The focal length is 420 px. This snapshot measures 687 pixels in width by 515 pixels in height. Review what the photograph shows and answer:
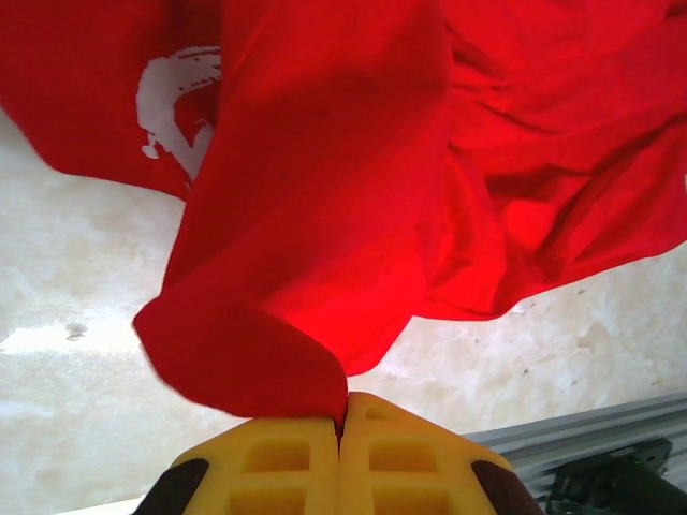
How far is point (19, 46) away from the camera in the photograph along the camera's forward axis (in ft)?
0.42

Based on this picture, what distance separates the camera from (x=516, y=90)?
0.23 m

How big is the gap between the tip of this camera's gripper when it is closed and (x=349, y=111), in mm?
89

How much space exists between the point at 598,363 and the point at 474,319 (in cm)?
20.7

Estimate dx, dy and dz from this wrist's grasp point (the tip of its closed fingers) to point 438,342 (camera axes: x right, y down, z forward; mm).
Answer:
(64, 18, 175)

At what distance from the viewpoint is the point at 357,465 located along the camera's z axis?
0.06 m

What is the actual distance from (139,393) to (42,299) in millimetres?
58

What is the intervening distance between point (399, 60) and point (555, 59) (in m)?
0.14

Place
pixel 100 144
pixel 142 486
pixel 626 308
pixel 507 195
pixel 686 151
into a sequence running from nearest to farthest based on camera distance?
pixel 100 144 → pixel 142 486 → pixel 507 195 → pixel 686 151 → pixel 626 308

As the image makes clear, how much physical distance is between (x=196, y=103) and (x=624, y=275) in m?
0.36

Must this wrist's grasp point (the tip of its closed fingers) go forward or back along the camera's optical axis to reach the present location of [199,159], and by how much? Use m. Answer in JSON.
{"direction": "forward", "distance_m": 0.065}

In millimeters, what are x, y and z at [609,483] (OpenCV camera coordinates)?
(270, 220, 413)

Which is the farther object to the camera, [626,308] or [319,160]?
[626,308]

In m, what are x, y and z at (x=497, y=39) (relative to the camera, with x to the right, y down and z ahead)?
(0.078, -0.107, 0.202)

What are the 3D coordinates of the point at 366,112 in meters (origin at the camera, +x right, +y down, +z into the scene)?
(0.009, -0.046, 0.131)

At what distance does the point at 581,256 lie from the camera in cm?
29.3

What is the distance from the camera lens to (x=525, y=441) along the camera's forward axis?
0.35 meters

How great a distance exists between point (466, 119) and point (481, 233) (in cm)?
5.9

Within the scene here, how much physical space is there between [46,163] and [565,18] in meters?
0.25

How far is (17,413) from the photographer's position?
170 millimetres

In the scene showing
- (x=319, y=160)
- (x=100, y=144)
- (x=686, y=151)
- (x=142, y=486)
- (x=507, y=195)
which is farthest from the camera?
(x=686, y=151)

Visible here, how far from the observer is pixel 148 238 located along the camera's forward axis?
0.572 ft

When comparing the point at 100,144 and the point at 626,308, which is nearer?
the point at 100,144

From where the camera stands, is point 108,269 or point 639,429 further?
point 639,429

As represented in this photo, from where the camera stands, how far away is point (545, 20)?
0.697 ft

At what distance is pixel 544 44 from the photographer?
0.709 ft

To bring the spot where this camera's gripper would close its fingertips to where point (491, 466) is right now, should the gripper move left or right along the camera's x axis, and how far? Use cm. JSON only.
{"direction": "right", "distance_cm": 2.2}
